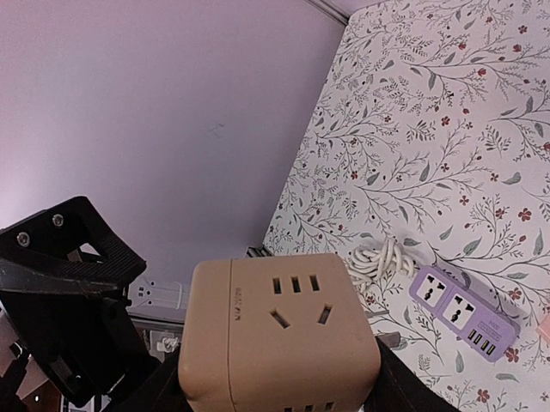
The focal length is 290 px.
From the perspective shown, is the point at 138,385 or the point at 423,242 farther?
the point at 423,242

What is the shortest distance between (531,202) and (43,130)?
897 mm

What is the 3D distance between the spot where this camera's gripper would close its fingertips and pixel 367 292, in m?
0.402

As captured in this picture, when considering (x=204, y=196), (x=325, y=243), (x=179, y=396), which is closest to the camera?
(x=179, y=396)

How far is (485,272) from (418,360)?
6.02 inches

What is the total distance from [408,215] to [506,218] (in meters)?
0.160

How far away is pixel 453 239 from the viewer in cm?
35.0

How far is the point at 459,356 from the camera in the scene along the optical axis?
0.952 ft

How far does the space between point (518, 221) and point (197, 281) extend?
0.369 m

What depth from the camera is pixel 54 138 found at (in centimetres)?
52.9

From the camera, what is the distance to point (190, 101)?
647 mm

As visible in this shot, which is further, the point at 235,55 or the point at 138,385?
the point at 235,55

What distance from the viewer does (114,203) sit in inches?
25.14

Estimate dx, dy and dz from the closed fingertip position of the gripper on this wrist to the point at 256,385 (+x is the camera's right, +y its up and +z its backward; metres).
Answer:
(-0.006, 0.005, 0.026)

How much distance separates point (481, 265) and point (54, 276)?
0.410m

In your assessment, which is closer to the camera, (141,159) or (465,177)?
(465,177)

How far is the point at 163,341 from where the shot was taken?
78.5 centimetres

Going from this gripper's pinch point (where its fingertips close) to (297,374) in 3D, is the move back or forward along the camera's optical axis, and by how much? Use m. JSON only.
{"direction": "back", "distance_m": 0.025}

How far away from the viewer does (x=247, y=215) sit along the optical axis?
2.636 ft

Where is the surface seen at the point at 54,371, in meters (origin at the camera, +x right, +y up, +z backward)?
(-0.131, -0.099, -0.119)

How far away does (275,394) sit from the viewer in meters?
0.068

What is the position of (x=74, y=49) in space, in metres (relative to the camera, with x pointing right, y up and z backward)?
(-0.455, 0.350, -0.487)

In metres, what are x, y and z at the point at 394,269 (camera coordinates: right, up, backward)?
(0.183, -0.100, -0.422)

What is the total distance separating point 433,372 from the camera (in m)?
0.312

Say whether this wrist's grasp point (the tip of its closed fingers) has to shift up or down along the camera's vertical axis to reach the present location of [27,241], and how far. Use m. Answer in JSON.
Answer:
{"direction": "up", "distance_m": 0.036}

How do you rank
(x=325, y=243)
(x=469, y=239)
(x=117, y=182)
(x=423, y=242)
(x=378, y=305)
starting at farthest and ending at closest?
1. (x=117, y=182)
2. (x=325, y=243)
3. (x=378, y=305)
4. (x=423, y=242)
5. (x=469, y=239)

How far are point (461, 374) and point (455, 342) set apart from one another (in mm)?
46
